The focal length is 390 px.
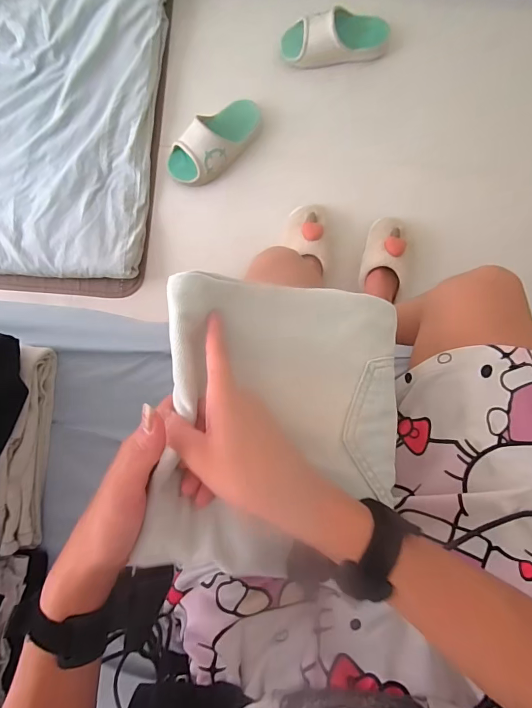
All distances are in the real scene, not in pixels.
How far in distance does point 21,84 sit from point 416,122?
1.05m

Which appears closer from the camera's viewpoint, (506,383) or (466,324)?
(506,383)

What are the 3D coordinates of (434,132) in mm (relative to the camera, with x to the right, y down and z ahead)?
(450, -590, 1036)

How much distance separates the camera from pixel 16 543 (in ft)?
1.50

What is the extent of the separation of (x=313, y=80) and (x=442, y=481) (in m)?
1.05

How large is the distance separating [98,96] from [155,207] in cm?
30.4

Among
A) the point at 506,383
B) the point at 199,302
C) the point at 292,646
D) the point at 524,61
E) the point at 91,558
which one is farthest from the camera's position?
the point at 524,61

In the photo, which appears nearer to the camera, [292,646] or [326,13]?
[292,646]

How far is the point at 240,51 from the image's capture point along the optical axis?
3.354ft

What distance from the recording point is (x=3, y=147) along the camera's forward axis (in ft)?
3.24

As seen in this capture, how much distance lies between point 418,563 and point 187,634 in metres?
0.24

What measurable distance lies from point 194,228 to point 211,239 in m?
0.05

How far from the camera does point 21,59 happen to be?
3.319 feet

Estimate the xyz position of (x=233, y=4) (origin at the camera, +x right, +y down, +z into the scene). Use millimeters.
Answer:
(-86, -937, 1040)

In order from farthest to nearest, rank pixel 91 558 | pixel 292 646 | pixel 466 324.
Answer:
pixel 466 324 > pixel 292 646 > pixel 91 558

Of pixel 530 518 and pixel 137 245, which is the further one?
pixel 137 245

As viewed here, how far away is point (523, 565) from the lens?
37.4 cm

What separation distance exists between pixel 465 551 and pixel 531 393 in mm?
173

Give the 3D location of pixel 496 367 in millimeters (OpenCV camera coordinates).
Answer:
(239, 13, 402)

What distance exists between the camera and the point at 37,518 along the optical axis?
0.48m

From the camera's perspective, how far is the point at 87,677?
29.6 cm

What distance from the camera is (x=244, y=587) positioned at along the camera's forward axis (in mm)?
378

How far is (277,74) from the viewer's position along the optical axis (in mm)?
1008
